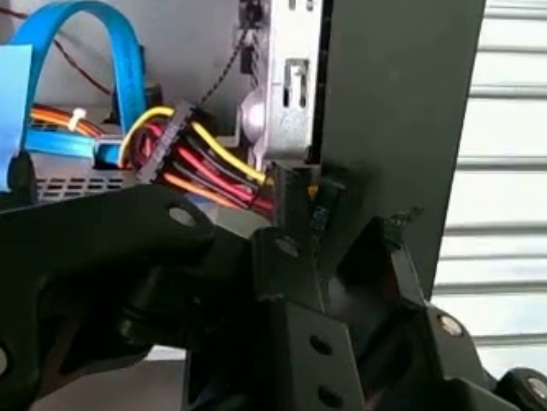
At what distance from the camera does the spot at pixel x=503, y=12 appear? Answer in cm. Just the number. 33
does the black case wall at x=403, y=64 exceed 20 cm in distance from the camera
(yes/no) no
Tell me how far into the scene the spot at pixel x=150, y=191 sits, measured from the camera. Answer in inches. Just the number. 5
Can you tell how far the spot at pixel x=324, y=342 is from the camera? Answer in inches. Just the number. 4
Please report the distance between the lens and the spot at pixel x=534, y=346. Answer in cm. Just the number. 42
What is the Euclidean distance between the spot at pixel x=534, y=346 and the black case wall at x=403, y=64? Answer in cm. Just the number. 33
